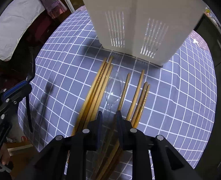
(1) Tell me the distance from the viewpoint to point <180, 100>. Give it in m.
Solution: 0.143 metres
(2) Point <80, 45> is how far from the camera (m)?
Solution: 0.198 metres
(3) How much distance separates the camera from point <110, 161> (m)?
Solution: 0.131 metres
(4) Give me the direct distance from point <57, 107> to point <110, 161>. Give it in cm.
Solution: 16.1 centimetres
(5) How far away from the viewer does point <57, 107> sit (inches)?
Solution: 6.7 inches
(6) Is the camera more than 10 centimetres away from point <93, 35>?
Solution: yes
